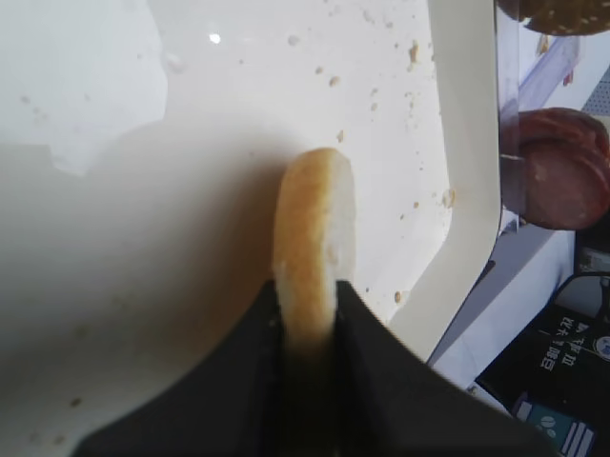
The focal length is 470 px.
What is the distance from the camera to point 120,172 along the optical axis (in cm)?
11.1

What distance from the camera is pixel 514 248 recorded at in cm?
41.6

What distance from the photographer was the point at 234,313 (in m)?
0.15

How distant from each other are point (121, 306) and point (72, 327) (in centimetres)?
1.2

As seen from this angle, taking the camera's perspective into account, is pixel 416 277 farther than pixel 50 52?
Yes

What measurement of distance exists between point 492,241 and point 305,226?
0.19 m

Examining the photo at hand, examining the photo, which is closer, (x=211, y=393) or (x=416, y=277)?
(x=211, y=393)

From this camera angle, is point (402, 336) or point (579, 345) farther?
point (579, 345)

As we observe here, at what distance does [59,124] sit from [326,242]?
6.1 centimetres

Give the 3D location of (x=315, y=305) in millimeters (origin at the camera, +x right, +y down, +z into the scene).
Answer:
(2, 20, 95)

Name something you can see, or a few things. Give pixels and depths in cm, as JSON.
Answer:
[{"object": "label", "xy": [558, 353], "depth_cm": 282.9}]

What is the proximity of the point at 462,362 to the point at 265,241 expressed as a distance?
1.413ft

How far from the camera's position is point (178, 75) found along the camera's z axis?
0.378 feet

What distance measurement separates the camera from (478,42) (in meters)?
0.19

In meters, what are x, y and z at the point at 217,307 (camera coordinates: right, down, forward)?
(-0.028, 0.031, 0.146)

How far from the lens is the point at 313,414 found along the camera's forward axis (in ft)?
0.32

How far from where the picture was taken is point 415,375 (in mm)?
73

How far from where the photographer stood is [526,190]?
0.25m
